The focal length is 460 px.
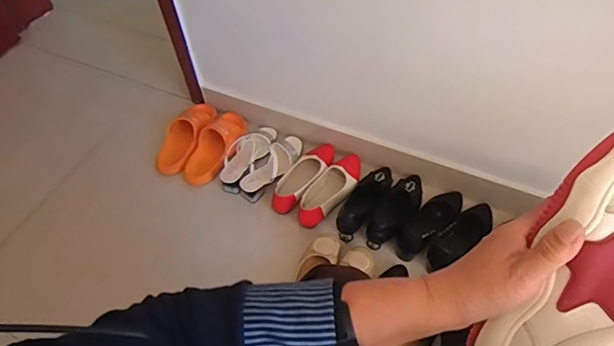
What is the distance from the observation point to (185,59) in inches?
50.04

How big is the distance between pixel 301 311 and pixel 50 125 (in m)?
1.314

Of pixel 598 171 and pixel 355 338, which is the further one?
pixel 355 338

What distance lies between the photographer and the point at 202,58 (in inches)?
55.15

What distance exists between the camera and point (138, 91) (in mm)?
1570

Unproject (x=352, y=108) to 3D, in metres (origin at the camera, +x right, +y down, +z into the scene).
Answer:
(0.155, -0.219, 1.555)

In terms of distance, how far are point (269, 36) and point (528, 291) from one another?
1.203m

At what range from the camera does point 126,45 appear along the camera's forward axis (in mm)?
1559

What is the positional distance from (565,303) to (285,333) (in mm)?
204

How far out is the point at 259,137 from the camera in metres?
1.271

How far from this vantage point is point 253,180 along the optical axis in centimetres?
118.6

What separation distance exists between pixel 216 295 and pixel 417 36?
1.127 metres

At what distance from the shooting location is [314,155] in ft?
4.058

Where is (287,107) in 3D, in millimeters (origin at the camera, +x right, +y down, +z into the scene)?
(-63, -214, 1505)

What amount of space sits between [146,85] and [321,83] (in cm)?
59.9

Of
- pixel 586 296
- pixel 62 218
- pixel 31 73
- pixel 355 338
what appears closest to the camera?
pixel 586 296

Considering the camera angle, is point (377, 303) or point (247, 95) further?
point (247, 95)

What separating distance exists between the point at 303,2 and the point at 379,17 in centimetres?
22.9

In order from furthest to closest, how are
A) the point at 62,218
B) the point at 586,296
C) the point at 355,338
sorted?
the point at 62,218 > the point at 355,338 > the point at 586,296

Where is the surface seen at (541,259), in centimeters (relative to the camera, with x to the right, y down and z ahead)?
(16.6, 6.1, 32.4)

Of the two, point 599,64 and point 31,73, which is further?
point 31,73

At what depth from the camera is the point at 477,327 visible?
14.61 inches

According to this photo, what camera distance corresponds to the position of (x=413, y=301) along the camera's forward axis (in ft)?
1.163
